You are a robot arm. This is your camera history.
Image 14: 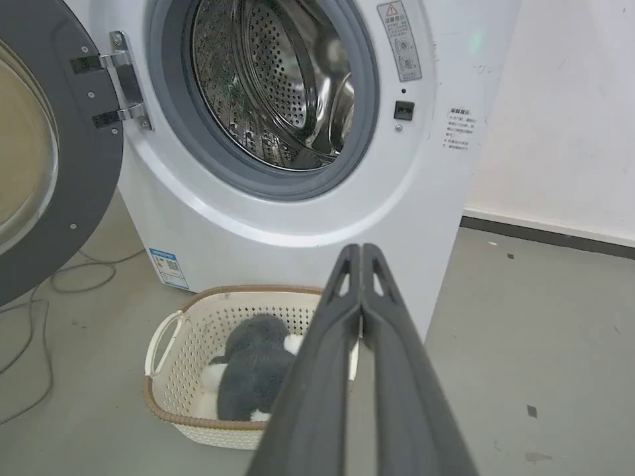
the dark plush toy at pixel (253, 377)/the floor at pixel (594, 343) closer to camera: The dark plush toy.
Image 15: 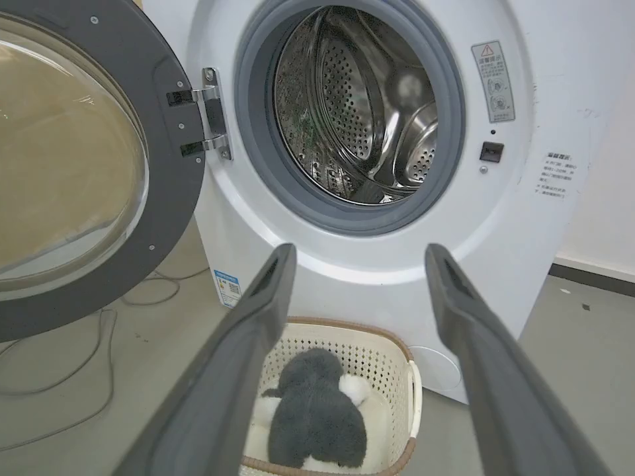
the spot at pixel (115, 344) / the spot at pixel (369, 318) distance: 23.4 inches.
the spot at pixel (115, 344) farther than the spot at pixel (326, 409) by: 11.8 inches.
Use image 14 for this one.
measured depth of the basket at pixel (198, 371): 23.7 inches.
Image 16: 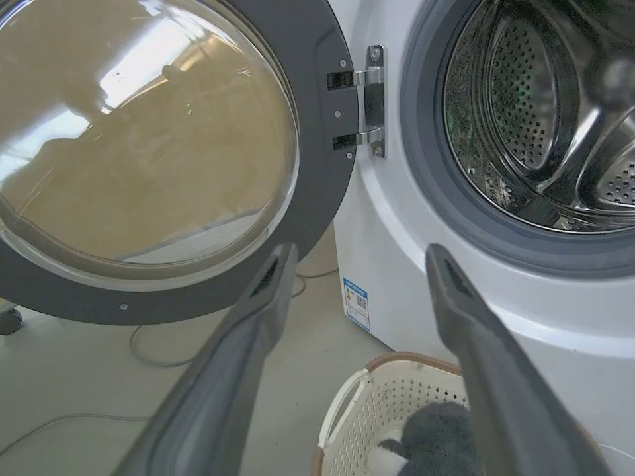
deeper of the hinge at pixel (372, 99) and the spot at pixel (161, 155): The hinge at pixel (372, 99).
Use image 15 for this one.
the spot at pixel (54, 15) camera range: 14.0 inches.
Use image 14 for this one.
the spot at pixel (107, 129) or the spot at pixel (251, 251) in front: The spot at pixel (107, 129).
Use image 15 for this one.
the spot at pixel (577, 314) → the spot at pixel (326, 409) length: 27.0 inches.
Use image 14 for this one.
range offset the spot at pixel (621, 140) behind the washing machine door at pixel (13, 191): 11.6 inches.
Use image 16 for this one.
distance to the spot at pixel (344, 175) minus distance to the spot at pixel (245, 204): 2.7 inches.
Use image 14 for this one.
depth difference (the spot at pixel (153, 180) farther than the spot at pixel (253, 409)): 5.0 inches.
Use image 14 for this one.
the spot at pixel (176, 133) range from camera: 21.1 inches.
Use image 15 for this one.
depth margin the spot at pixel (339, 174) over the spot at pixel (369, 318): 10.5 inches.
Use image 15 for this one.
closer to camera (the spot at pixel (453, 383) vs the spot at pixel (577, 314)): The spot at pixel (453, 383).
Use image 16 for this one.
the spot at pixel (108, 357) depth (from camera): 29.5 inches.
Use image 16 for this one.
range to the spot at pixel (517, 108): 24.3 inches.
